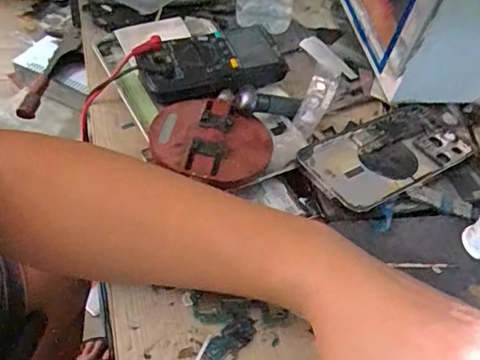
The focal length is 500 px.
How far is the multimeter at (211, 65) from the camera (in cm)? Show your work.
Endpoints: (139, 78), (280, 52)
Real span ≈ 12.6 cm
Span in pixels = √((280 − 139)² + (78 − 52)²) = 143 px
Depth = focal length × real span ÷ span in pixels = 500 × 12.6 ÷ 143 = 44.1 cm
